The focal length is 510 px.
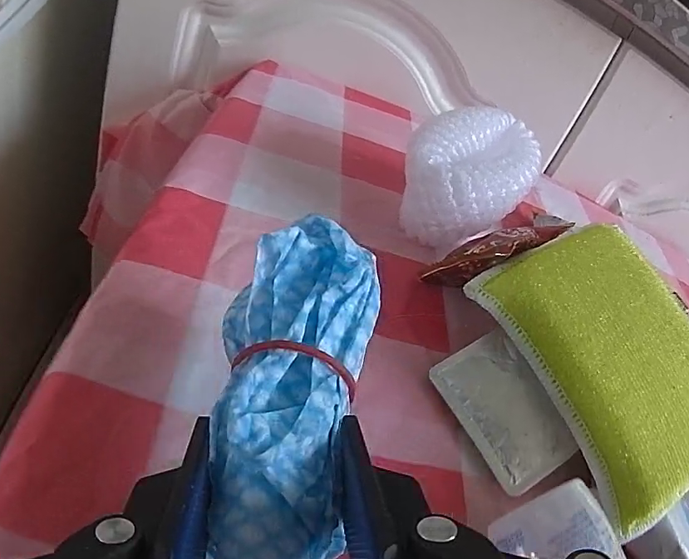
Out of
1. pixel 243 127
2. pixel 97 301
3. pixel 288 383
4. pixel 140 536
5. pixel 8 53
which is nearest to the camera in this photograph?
pixel 140 536

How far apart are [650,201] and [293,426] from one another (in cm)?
47.5

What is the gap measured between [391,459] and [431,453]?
0.018 meters

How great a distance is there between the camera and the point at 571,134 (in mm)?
408

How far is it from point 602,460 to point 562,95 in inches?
12.74

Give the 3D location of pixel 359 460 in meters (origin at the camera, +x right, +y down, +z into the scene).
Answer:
(0.003, 0.036, 0.097)

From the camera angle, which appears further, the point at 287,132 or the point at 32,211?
the point at 32,211

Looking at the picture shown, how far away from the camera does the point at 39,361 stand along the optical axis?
671mm

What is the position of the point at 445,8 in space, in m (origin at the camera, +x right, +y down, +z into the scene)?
(0.083, -0.209, 0.351)

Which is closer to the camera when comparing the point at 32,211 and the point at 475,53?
the point at 475,53

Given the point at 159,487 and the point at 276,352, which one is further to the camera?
the point at 276,352

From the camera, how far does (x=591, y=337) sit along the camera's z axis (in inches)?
7.28

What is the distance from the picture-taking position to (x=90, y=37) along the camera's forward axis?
484 mm

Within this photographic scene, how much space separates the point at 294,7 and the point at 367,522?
38.1cm

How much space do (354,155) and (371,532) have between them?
26.5 cm

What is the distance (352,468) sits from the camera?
0.095m

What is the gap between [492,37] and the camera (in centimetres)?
36.3

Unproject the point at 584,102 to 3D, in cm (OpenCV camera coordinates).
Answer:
(20.9, -15.2, 38.7)

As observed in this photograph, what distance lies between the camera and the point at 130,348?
16.5 cm

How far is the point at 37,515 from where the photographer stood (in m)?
0.114

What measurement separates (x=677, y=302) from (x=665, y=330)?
23 millimetres

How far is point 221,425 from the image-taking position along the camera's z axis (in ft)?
0.343

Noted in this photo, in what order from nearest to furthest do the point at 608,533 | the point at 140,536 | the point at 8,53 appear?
the point at 140,536, the point at 608,533, the point at 8,53
